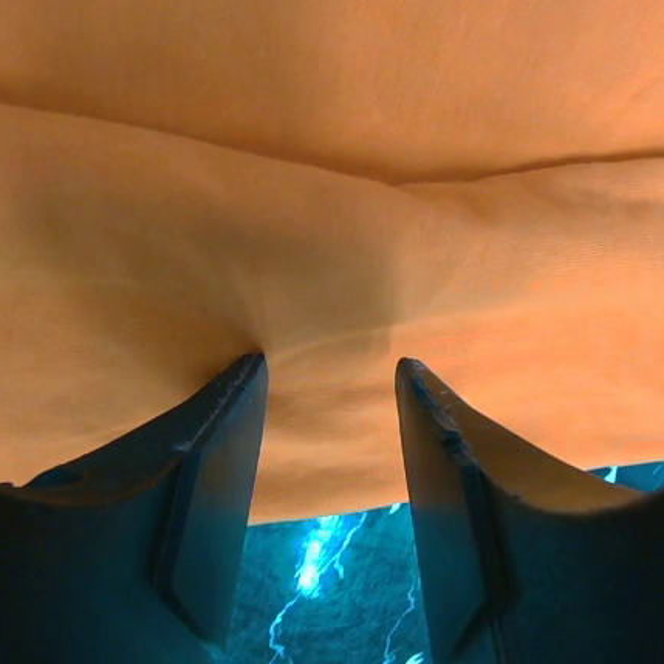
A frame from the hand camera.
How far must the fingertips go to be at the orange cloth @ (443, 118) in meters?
Around 0.067 meters
